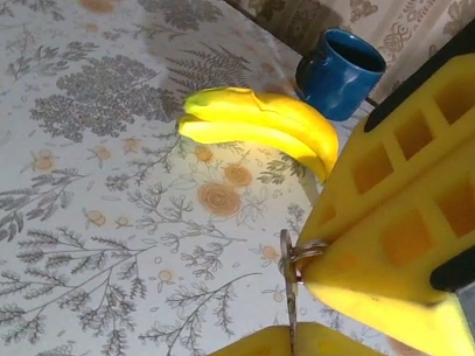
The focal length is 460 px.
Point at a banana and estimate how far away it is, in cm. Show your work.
Pixel: (203, 131)
Edge pixels: (182, 118), (323, 163)
Size in pixels = √((323 - 182)² + (163 - 118)²) = 148 px
Actual size ≈ 14.6 cm
Distance = focal length × actual size / size in pixels = 460 × 14.6 / 148 = 45.4 cm
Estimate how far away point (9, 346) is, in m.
0.253
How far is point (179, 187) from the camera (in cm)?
39.2
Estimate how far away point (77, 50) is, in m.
0.458
